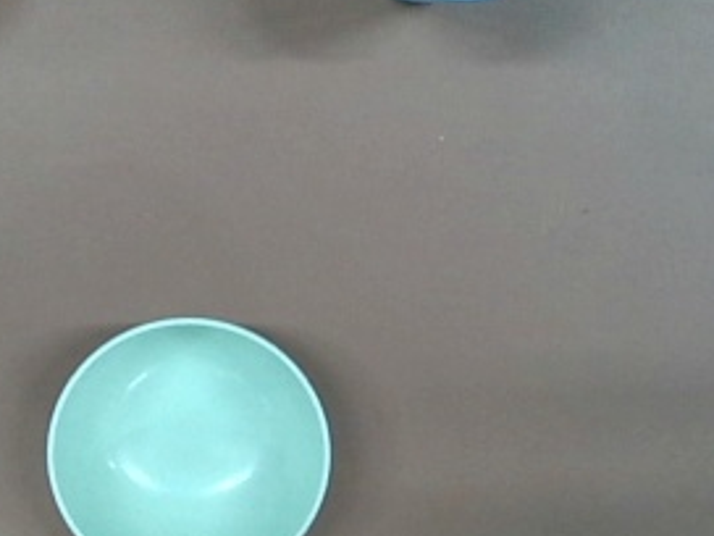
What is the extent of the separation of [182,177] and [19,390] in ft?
0.461

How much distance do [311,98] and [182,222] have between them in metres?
0.090

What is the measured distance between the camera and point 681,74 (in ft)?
1.775

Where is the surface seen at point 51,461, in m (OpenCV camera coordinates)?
(-0.150, 0.095, 0.480)

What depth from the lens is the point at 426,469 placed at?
1.799 feet

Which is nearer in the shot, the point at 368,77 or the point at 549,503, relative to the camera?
the point at 368,77

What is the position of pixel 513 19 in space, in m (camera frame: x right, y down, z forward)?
(0.076, -0.123, 0.526)

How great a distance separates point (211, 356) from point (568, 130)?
0.215 metres

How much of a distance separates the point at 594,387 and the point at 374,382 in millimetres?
117

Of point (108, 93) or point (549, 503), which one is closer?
point (108, 93)

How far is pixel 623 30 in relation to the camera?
0.534 m

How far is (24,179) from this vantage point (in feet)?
1.643

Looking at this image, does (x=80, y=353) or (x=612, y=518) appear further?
(x=612, y=518)

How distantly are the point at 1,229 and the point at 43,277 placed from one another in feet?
0.105

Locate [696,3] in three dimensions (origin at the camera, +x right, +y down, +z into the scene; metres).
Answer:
(0.167, -0.131, 0.538)

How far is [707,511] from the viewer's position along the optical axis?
0.572 meters

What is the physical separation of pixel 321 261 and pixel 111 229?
0.109m

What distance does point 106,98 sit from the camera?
1.646 feet

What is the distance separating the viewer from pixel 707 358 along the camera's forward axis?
0.562 meters

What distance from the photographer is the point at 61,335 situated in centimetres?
51.3

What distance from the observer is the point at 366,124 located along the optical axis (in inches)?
20.54
